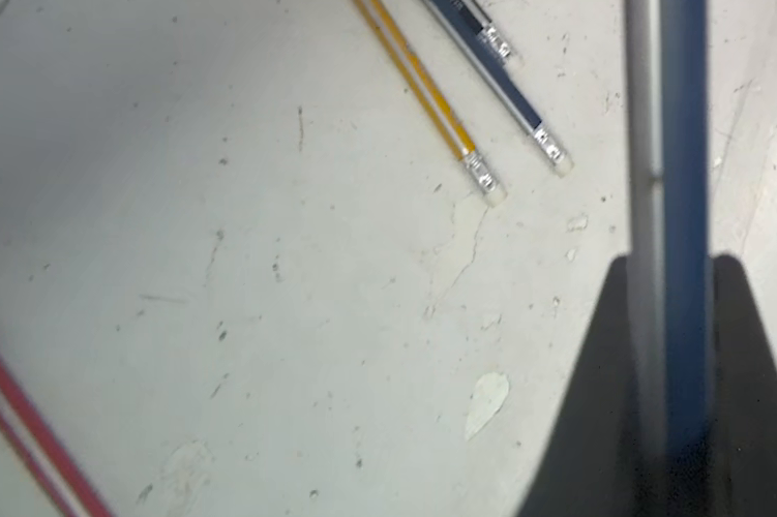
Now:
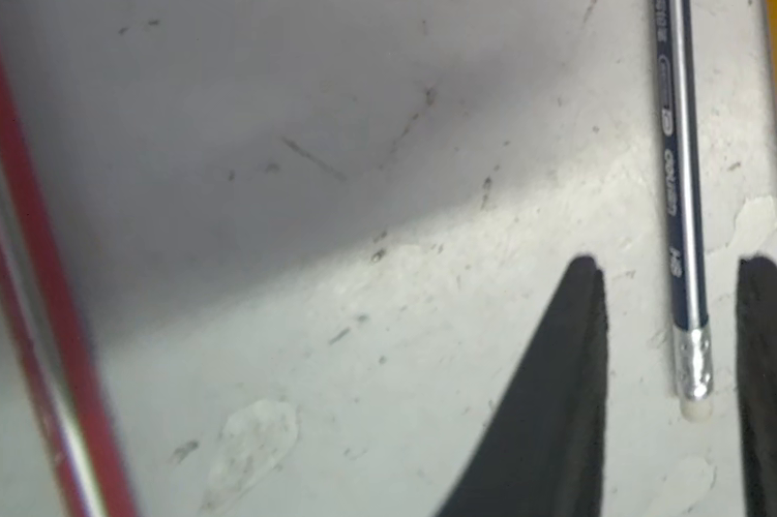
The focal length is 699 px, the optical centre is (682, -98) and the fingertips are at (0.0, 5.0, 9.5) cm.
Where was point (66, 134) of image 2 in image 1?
[19, 345]
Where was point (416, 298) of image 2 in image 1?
[256, 351]
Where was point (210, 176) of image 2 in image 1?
[106, 333]
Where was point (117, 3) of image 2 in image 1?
[24, 268]
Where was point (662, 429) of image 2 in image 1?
[457, 365]
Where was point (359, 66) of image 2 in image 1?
[171, 237]
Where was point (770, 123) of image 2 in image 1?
[449, 152]
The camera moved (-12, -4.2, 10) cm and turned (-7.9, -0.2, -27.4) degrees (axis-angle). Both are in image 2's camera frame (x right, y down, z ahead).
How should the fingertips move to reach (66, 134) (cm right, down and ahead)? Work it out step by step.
Same point in image 1: (19, 345)
Lens distortion: small, but non-square pixels can throw off triangulation
Depth by eye ≈ 10.7 cm
Right of the camera ≈ -9.4 cm
Down from the camera ≈ 3.4 cm
Offset = (right, down, depth) - fingertips = (-9.4, 3.4, 10.7) - (0.0, 5.0, 9.5) = (-9.4, -1.6, 1.2) cm
Is that point where the fingertips would close? no
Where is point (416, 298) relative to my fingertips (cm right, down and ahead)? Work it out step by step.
Same point in image 1: (256, 351)
Lens distortion: small
With the camera's turn undone = (256, 351) rotated by (7.9, 0.2, 27.4) degrees = (154, 3)
Parallax in y = 3 - 298 = -295 px
Pixels from centre = 3 - (-98) = 101 px
Depth = (focal length * move down - pixels from centre * move ahead) / parallax = (699 * (-4.2) - 101 * 10) / (-295) = (-2935.8 - 1010) / (-295) = -3945.8 / (-295) = 13.4 cm
Right of the camera ≈ -5.1 cm
Down from the camera ≈ 7.1 cm
Offset = (right, down, depth) - fingertips = (-5.1, 7.1, 13.4) - (0.0, 5.0, 9.5) = (-5.1, 2.1, 3.9) cm
Is that point where the fingertips would close? no
